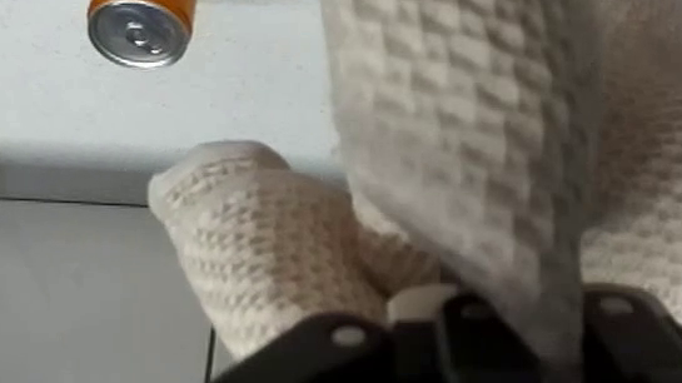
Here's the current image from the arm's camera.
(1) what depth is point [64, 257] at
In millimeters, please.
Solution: 793
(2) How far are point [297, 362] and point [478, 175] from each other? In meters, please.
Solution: 0.036
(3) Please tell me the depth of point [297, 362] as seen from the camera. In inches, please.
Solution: 4.5
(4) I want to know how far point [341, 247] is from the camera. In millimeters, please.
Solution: 160
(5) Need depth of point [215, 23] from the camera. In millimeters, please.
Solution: 628
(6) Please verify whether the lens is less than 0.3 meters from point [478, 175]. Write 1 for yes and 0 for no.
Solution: 1
